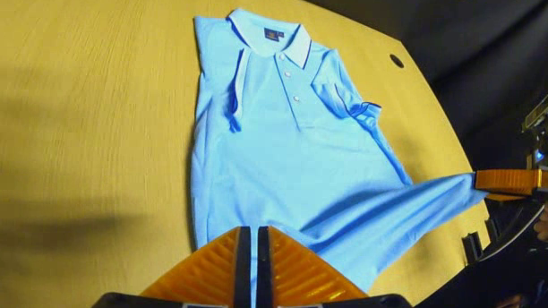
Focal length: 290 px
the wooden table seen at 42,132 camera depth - 21 cm.
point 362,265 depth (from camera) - 30 cm.
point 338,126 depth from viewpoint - 43 cm.
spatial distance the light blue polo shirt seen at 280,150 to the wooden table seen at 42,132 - 27 cm.
